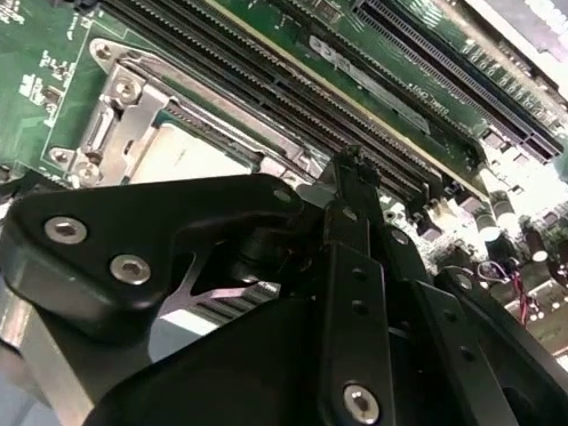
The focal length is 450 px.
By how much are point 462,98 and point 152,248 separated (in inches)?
4.44

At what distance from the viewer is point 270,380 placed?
6.9 cm

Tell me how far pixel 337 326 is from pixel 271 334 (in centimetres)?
1.2

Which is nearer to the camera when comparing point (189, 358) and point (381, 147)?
point (189, 358)

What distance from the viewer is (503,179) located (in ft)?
0.56

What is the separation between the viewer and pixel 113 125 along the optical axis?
0.17 metres

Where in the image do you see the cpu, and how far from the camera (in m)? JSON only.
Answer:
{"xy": [184, 158], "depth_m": 0.175}

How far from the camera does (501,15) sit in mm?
70

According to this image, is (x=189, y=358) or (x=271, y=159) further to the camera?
(x=271, y=159)

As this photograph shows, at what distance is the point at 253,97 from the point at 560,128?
11.0 cm

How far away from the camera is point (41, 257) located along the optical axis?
69 mm

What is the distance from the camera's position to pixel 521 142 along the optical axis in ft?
0.49

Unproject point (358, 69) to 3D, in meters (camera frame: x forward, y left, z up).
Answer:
(0.147, -0.024, 0.047)

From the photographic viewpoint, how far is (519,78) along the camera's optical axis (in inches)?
2.93

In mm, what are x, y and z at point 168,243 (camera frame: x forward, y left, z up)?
(82, 20, -5)

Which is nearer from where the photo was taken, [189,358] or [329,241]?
[189,358]

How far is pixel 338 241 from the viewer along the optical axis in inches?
4.15

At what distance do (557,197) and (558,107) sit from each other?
0.378 feet
